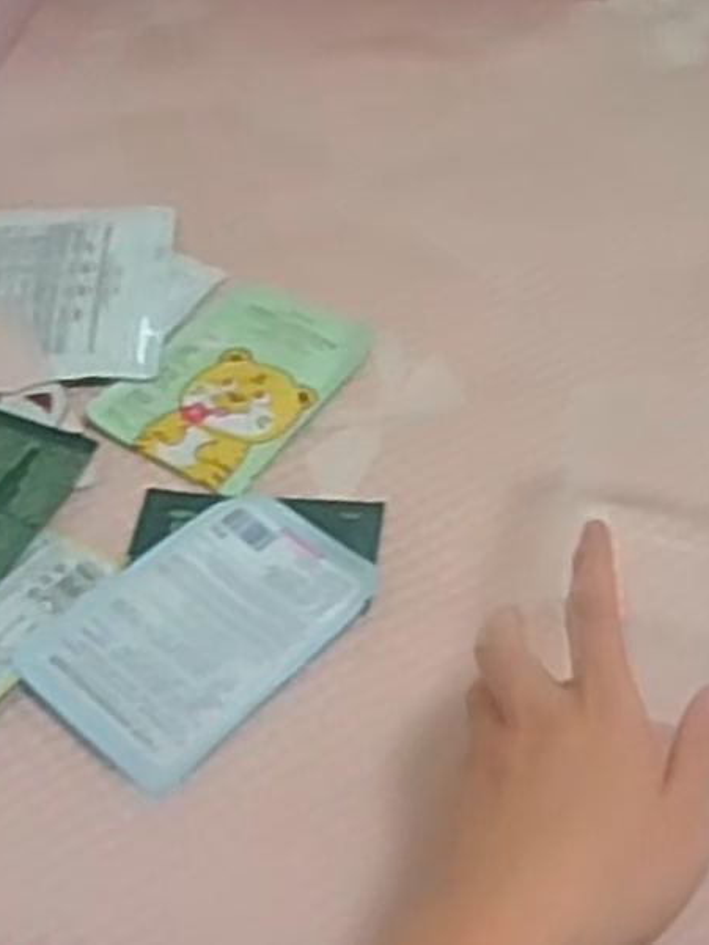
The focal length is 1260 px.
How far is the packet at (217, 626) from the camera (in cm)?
61.7
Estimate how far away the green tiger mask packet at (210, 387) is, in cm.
73.9
